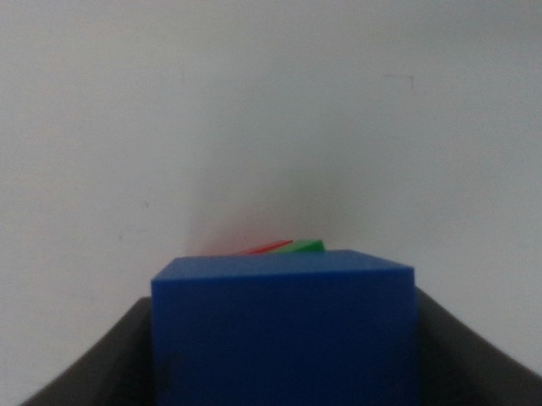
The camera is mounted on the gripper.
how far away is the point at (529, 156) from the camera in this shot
Approximately 255 mm.

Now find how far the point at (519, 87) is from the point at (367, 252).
Approximately 114 mm.

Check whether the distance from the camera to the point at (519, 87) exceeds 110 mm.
Yes.

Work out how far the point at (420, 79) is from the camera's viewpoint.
Approximately 258 mm.

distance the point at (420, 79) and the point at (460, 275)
Approximately 100 mm.

